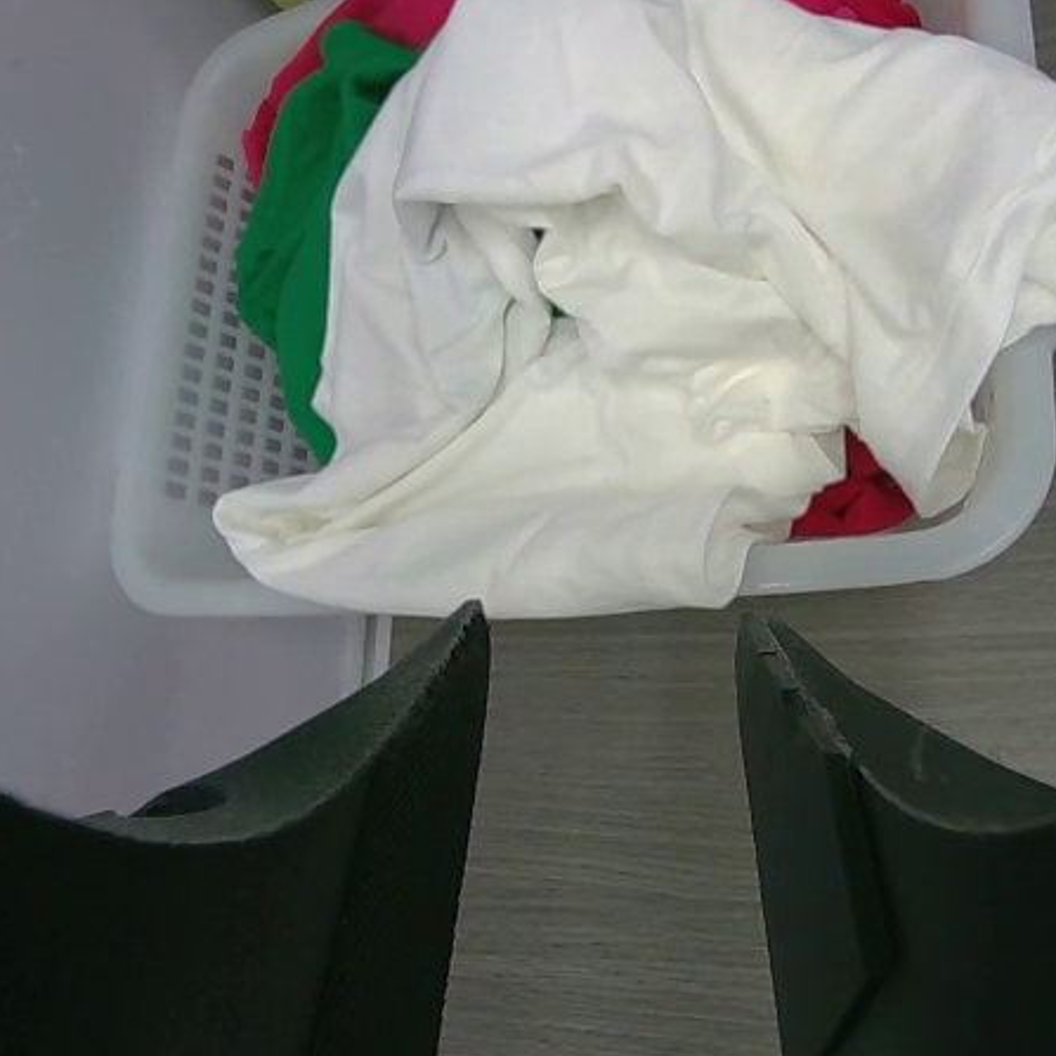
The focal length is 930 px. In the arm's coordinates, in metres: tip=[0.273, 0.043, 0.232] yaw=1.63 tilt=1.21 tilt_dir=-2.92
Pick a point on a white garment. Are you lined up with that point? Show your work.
White garment: pixel (797, 218)
Where the gripper would land if it went straight down: (852, 721)
Gap right in the image ~ 0.015 m, ignoring height (the point only appears left of the landing spot because of the viewpoint)
Gap up in the image ~ 0.131 m
Image right, in the arm's axes = (cos(yaw), sin(yaw)) = (cos(1.63), sin(1.63)) = (-0.059, 0.998)
Image up, in the arm's axes = (-sin(yaw), cos(yaw)) = (-0.998, -0.059)
Move = gap right * image right + gap up * image up = 0.015 * (-0.059, 0.998) + 0.131 * (-0.998, -0.059) = (-0.132, 0.007) m
Goal = tip + move = (0.273, 0.043) + (-0.132, 0.007) = (0.141, 0.050) m
Distance to move = sqrt((-0.132)**2 + 0.007**2) = 0.132 m
Lined up (within 0.02 m)? 0.132 >= 0.02, so no
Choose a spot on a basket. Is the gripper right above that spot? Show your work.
Basket: pixel (209, 431)
Where the gripper would land if it went straight down: (852, 721)
Gap right in the image ~ -0.253 m
Gap up in the image ~ 0.124 m
Image right, in the arm's axes = (cos(yaw), sin(yaw)) = (cos(1.63), sin(1.63)) = (-0.059, 0.998)
Image up, in the arm's axes = (-sin(yaw), cos(yaw)) = (-0.998, -0.059)
Move = gap right * image right + gap up * image up = -0.253 * (-0.059, 0.998) + 0.124 * (-0.998, -0.059) = (-0.109, -0.260) m
Goal = tip + move = (0.273, 0.043) + (-0.109, -0.260) = (0.164, -0.217) m
Distance to move = sqrt((-0.109)**2 + (-0.260)**2) = 0.282 m
Lined up (within 0.02 m)? 0.282 >= 0.02, so no
